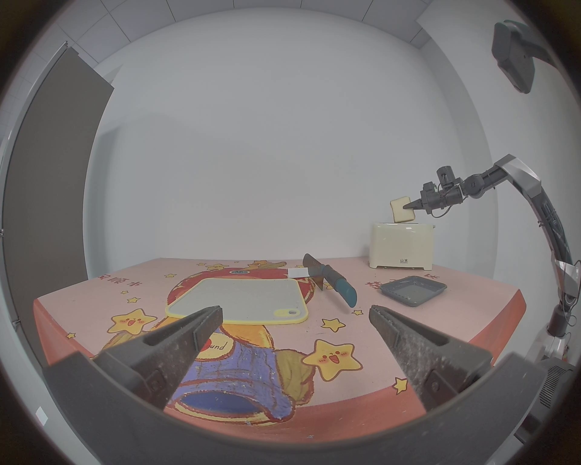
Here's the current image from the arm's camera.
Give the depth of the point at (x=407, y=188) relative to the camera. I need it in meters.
0.72
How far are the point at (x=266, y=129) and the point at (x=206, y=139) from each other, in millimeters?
282
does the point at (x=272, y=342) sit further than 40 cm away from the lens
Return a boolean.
False
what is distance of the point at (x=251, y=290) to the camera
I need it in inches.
13
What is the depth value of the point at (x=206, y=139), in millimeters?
615
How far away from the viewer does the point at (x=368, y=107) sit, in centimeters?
69
